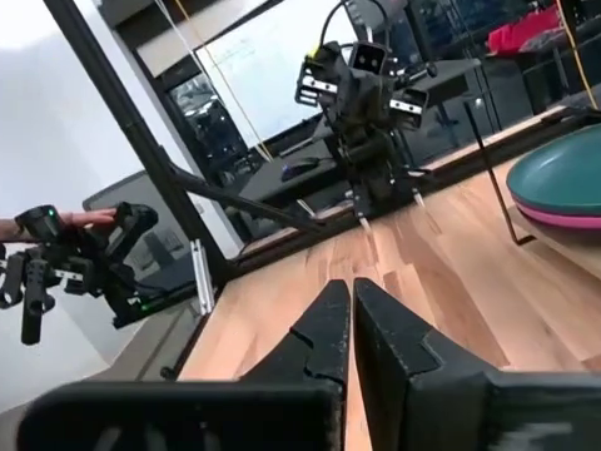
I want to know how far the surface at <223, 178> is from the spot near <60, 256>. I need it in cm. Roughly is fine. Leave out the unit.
309
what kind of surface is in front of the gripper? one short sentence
It's a light wood tabletop with a striped grain.
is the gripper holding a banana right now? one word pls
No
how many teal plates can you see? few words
Just one
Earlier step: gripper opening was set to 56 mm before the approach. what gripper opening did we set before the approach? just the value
56 mm
